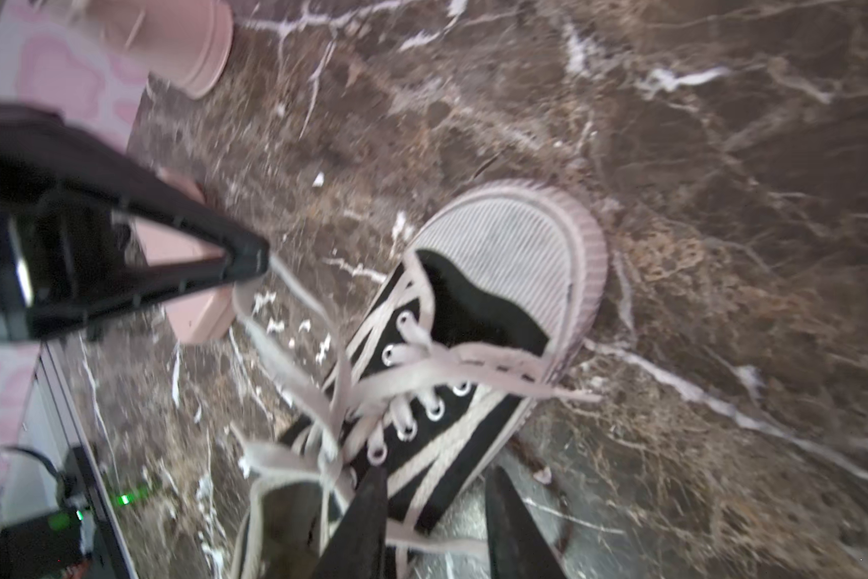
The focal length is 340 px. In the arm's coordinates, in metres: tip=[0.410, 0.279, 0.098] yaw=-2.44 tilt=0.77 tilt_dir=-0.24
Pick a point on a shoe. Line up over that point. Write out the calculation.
Shoe: pixel (478, 320)
Spot straight below the gripper: (489, 443)
Error right in the picture ≈ -0.005 m
Error up in the picture ≈ 0.046 m
Picture right, in the arm's axes = (cos(yaw), sin(yaw)) = (cos(-2.44), sin(-2.44)) = (-0.764, -0.645)
Picture up, in the arm's axes = (-sin(yaw), cos(yaw)) = (0.645, -0.764)
Move = error right × picture right + error up × picture up = -0.005 × (-0.764, -0.645) + 0.046 × (0.645, -0.764) = (0.033, -0.032) m
New position = tip + move = (0.410, 0.279) + (0.033, -0.032) = (0.443, 0.247) m
Length of the move = √(0.033² + (-0.032)²) = 0.046 m
Lined up to begin with (within 0.02 m)? 0.046 ≥ 0.02, so no
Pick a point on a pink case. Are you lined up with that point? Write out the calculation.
Pink case: pixel (199, 313)
Spot straight below the gripper: (489, 443)
Error right in the picture ≈ -0.241 m
Error up in the picture ≈ 0.059 m
Picture right, in the arm's axes = (cos(yaw), sin(yaw)) = (cos(-2.44), sin(-2.44)) = (-0.764, -0.645)
Picture up, in the arm's axes = (-sin(yaw), cos(yaw)) = (0.645, -0.764)
Move = error right × picture right + error up × picture up = -0.241 × (-0.764, -0.645) + 0.059 × (0.645, -0.764) = (0.222, 0.110) m
New position = tip + move = (0.410, 0.279) + (0.222, 0.110) = (0.632, 0.389) m
Length of the move = √(0.222² + 0.110²) = 0.248 m
Lined up (within 0.02 m)? 0.248 ≥ 0.02, so no
